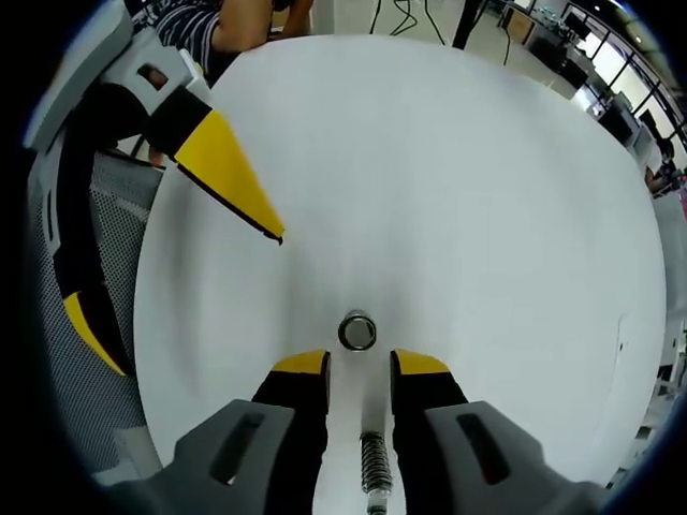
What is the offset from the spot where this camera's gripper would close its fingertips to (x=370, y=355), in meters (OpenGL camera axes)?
(0.008, -0.001, -0.006)

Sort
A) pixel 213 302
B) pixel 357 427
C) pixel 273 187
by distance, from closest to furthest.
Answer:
pixel 357 427, pixel 213 302, pixel 273 187

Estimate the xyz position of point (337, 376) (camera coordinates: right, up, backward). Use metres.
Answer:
(-0.009, -0.076, -0.128)

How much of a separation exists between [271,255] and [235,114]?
171 millimetres

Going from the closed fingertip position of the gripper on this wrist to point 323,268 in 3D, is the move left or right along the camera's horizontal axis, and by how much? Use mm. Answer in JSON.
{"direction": "left", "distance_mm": 22}

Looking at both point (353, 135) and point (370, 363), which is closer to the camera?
point (370, 363)

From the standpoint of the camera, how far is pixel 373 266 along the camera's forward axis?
0.146 meters

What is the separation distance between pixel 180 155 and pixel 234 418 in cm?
8.7

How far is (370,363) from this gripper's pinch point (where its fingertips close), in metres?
0.011

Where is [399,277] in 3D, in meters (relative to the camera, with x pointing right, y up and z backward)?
(0.031, -0.015, -0.144)

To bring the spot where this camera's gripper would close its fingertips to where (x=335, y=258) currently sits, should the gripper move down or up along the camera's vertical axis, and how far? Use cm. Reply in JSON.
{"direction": "up", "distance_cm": 6.0}

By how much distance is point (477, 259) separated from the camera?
0.147m

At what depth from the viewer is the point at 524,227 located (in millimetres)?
153

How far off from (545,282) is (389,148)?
0.581 feet

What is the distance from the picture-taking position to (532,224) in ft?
0.506

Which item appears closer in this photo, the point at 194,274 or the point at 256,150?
the point at 194,274

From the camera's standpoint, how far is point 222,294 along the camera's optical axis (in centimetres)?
14.1

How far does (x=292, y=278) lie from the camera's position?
14.4cm

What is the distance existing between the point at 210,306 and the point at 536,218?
0.279 m

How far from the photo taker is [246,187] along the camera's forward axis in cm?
7.0

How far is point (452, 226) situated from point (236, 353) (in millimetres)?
176

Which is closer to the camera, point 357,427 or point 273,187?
point 357,427

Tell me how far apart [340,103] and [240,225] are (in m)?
0.147

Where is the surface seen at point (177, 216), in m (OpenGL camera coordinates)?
(-0.155, 0.034, -0.157)

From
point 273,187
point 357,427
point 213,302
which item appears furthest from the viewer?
point 273,187

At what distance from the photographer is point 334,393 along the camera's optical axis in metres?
0.125

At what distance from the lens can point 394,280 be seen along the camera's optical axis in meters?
0.143
